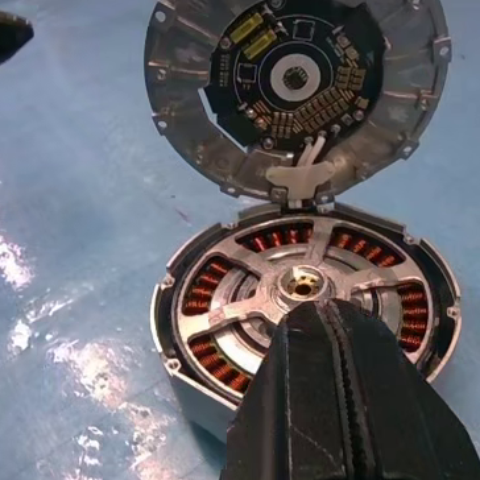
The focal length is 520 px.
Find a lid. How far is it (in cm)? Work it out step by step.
Position in the image: (300, 57)
Endpoints: (145, 74), (445, 74)
Size in the image = 445 - 145 = 300 px
Actual size ≈ 9.4 cm
Depth = focal length · actual size / size in the image = 520 · 9.4 / 300 = 16.3 cm
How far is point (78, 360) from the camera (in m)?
0.20
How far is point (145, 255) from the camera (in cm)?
23.7
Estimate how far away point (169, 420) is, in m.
0.17
